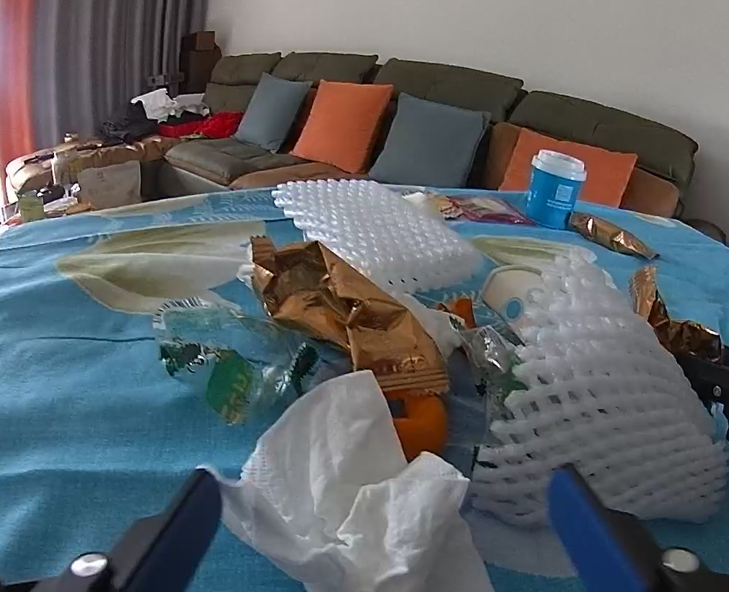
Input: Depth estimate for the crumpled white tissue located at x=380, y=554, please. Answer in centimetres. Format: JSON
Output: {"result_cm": 9.7}
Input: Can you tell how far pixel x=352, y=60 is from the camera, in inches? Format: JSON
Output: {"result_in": 82.3}
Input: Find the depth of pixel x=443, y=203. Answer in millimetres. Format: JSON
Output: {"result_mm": 414}
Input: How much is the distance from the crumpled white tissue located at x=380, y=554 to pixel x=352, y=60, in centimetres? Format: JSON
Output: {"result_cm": 238.2}
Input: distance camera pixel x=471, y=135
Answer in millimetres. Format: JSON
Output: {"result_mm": 1537}
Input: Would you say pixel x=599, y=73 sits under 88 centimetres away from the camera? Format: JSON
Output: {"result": false}
